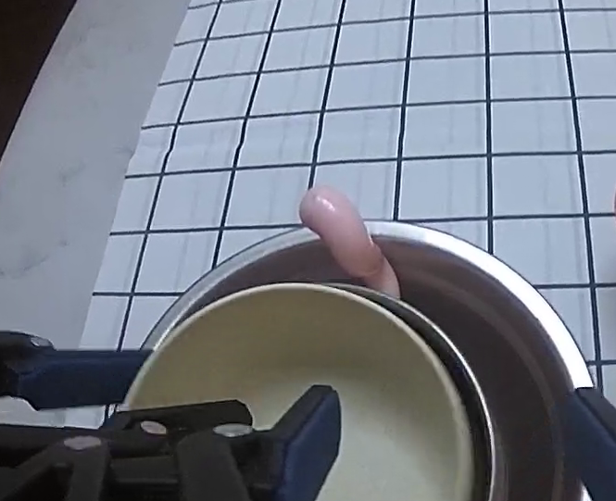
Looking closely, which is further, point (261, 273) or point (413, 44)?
point (413, 44)

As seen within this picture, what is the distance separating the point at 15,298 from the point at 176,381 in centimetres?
24.2

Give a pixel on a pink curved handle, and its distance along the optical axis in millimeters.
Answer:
[349,242], 246 millimeters

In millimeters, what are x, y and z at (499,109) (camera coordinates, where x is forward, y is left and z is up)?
(362, -104, 78)

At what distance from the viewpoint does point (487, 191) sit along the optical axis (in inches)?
13.34

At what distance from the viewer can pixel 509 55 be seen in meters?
0.381

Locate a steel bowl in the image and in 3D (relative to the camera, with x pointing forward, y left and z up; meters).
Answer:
(524, 352), at (0.246, -0.080, -0.038)

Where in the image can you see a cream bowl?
(385, 453)

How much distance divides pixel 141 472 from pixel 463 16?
380 millimetres

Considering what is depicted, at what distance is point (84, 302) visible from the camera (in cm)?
37.9

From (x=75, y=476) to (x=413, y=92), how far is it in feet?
1.102

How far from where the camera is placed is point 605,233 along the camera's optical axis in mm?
307

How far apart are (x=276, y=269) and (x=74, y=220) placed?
7.11 inches

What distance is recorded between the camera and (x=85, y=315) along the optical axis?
1.228 ft

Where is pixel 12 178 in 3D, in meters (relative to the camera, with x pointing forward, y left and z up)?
(0.455, 0.211, 0.049)

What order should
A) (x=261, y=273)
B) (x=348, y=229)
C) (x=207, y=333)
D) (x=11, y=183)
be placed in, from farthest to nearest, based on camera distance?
(x=11, y=183)
(x=261, y=273)
(x=348, y=229)
(x=207, y=333)

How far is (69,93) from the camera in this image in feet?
1.583

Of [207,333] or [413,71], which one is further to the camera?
[413,71]

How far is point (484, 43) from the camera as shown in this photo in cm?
39.1

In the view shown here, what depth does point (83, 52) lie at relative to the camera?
50.4cm
